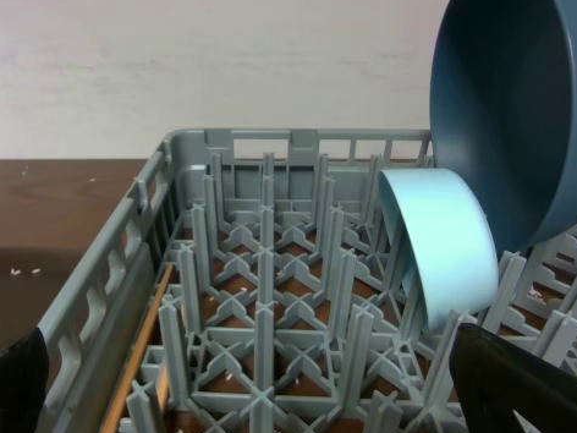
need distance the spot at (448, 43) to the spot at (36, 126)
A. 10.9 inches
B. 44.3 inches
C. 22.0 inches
C
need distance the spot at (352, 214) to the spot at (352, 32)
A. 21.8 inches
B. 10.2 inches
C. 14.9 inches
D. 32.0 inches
B
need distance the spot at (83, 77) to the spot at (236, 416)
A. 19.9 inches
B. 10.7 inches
A
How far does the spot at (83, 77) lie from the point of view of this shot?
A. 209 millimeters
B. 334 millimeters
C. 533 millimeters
C
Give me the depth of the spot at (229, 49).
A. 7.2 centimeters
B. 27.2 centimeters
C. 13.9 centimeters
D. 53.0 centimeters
D
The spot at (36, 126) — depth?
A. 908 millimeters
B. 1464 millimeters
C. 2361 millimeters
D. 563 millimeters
D
